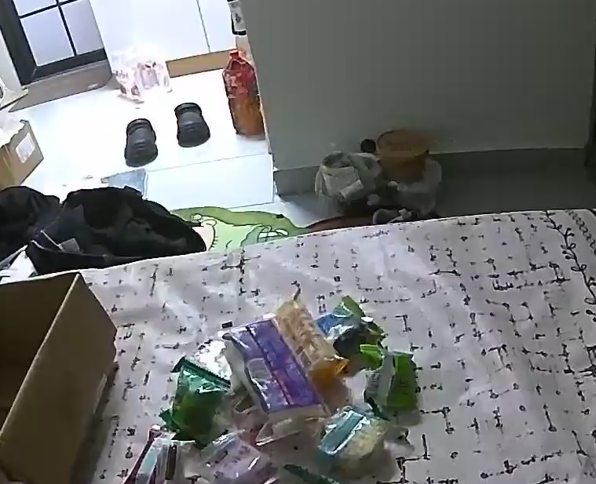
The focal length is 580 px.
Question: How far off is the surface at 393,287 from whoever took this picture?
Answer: I'd say 22.6 in.

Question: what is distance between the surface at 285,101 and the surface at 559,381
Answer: 47.9 in or so.

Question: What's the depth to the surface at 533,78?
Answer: Looks like 58.0 in.

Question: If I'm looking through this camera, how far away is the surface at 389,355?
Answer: Around 18.1 in.

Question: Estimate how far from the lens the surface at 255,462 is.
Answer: The depth is 16.2 in.

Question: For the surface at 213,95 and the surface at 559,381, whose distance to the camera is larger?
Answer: That would be the surface at 213,95.

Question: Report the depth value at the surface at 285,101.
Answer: It's 60.5 in away.

